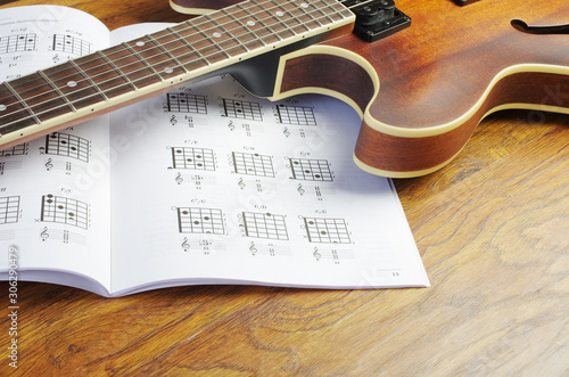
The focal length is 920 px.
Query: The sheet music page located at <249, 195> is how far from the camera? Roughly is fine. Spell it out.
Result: Sixty-five centimetres.
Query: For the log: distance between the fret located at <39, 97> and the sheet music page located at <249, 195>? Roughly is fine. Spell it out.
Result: Sixteen centimetres.
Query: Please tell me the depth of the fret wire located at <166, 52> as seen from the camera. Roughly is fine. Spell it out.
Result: Sixty-six centimetres.
